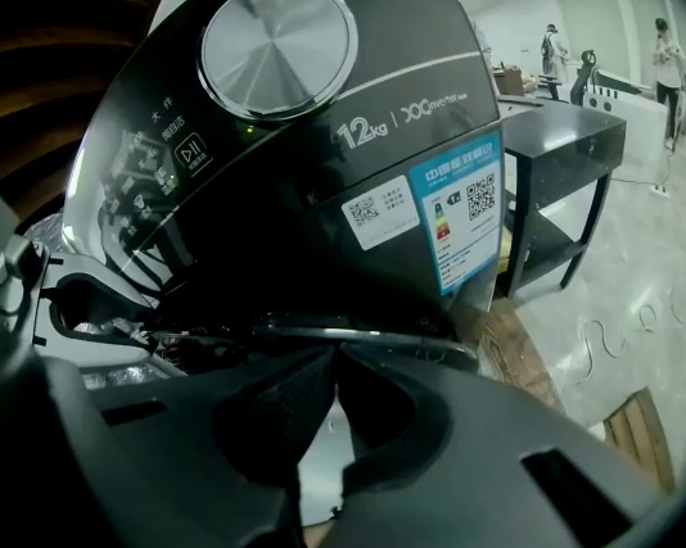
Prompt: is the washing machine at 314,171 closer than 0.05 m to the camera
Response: No

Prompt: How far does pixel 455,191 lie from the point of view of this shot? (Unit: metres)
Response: 0.101

